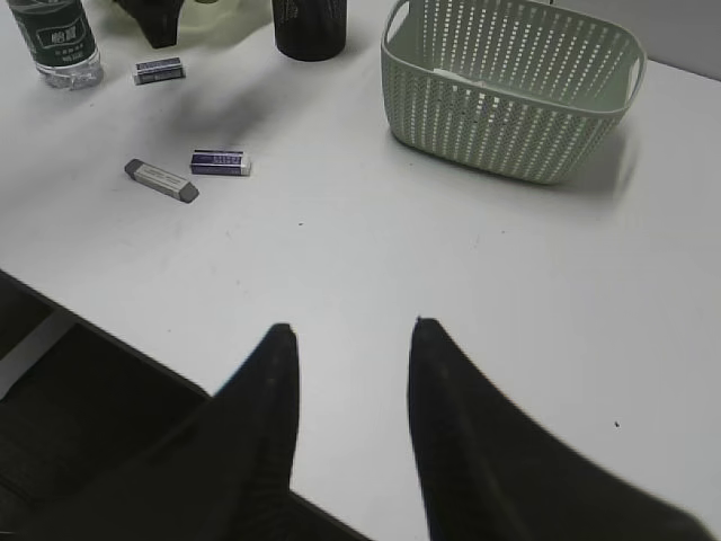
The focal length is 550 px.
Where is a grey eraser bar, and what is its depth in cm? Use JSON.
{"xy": [166, 183], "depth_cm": 45.5}
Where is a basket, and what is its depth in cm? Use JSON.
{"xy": [561, 64], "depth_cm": 52.9}
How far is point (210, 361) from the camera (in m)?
0.368
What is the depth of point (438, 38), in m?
0.548
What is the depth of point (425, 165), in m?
0.497
